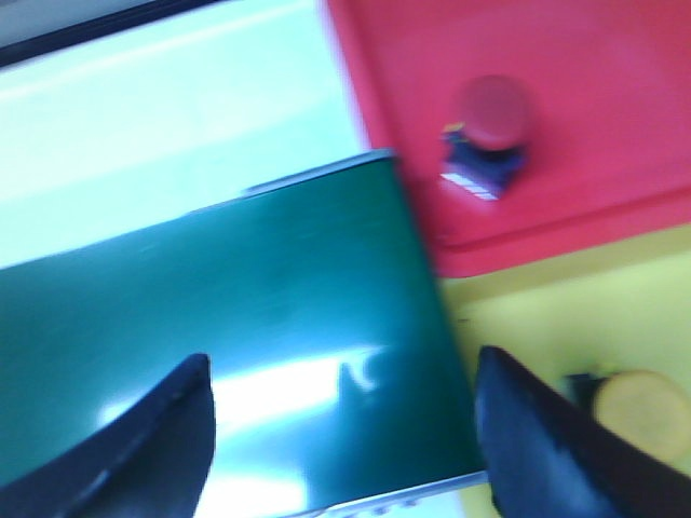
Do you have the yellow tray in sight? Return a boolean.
True
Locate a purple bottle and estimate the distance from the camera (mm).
I can't find the purple bottle in this picture.
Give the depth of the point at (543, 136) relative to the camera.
About 332 mm.
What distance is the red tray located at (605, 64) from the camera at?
About 342 mm.
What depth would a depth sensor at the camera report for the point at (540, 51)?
About 352 mm.
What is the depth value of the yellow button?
About 224 mm.
